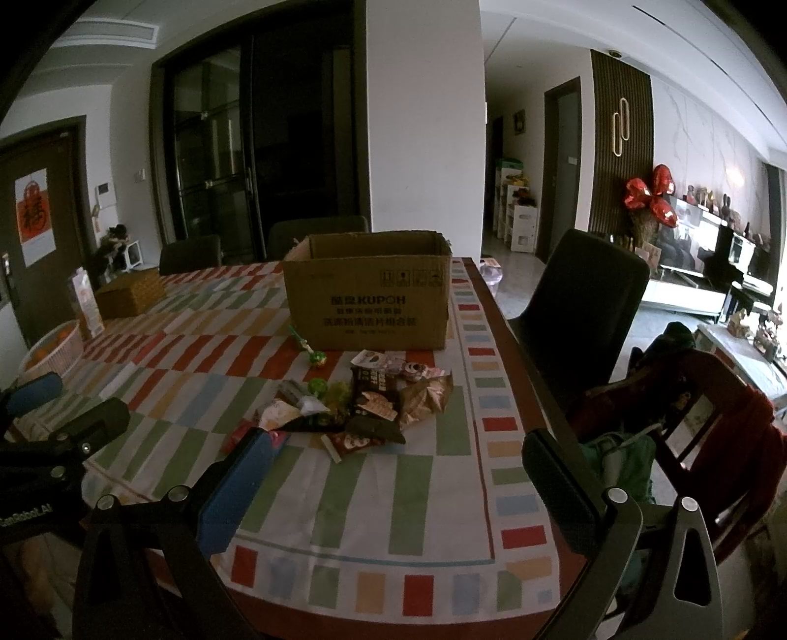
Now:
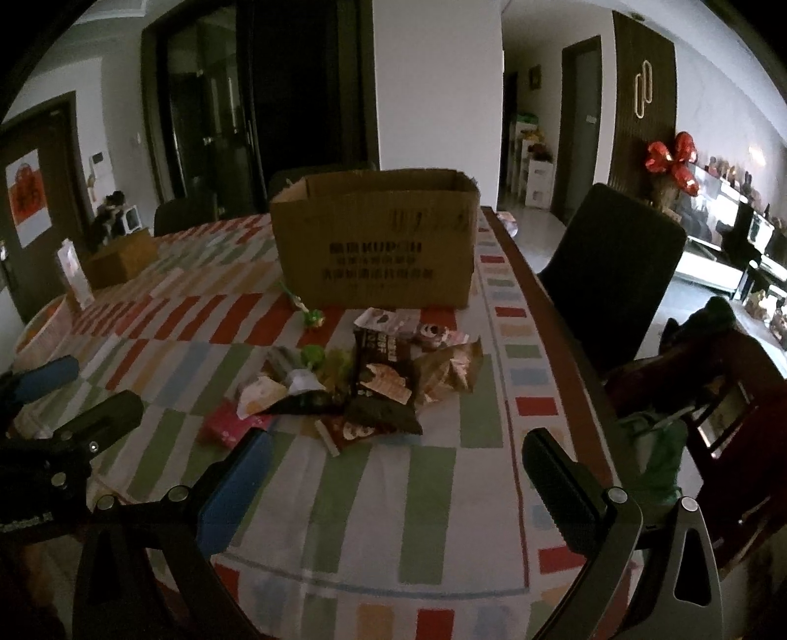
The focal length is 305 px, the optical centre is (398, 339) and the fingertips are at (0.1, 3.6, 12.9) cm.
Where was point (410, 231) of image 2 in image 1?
[396, 287]
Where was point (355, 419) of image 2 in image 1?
[354, 433]
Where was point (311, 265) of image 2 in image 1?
[315, 313]
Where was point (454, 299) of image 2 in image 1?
[432, 342]
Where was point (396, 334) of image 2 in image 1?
[385, 370]
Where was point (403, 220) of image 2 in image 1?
[391, 278]
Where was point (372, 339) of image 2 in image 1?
[366, 373]
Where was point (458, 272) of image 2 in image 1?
[435, 320]
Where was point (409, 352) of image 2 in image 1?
[396, 384]
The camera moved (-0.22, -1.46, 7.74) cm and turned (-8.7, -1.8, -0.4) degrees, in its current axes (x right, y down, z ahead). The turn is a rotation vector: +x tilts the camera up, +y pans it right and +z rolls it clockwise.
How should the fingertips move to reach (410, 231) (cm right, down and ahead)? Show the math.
Same point in image 1: (396, 287)
Lens distortion: small
Without the rotation = (396, 287) rotated by (8.7, 1.8, 0.4) degrees = (406, 238)
Disparity in y = 238 - 231 = 7 px, too small to triangulate
Depth by eye ≈ 30.8 cm
Right of the camera ≈ 1.4 cm
Down from the camera ≈ -11.4 cm
Offset = (right, down, depth) - fingertips = (1.4, -11.4, 30.8) - (0.1, 3.6, 12.9) = (1.3, -15.0, 17.9) cm
If I closed now, would that point be between the fingertips? no
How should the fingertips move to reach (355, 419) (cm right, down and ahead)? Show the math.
Same point in image 1: (354, 433)
Lens distortion: small
Without the rotation = (354, 433) rotated by (8.7, 1.8, 0.4) degrees = (365, 384)
Disparity in y = 384 - 419 = -35 px
Pixels from centre = 384 - 339 = 45 px
Depth = (focal length · move down - pixels from centre · move ahead) / disparity = (305 · (-1.46) - 45 · 7.74) / (-35) = (-445.3 - 348.3) / (-35) = -793.6 / (-35) = 22.7 cm
Right of the camera ≈ -3.2 cm
Down from the camera ≈ 6.2 cm
Offset = (right, down, depth) - fingertips = (-3.2, 6.2, 22.7) - (0.1, 3.6, 12.9) = (-3.3, 2.6, 9.8) cm
If I closed now, would that point be between the fingertips? no
